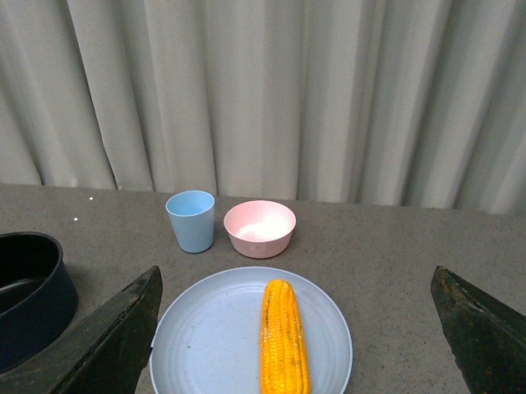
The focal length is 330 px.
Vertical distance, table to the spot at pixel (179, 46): 30 centimetres
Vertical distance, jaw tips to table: 28 centimetres
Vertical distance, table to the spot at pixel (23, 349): 2 centimetres
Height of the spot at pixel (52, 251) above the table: 7 centimetres
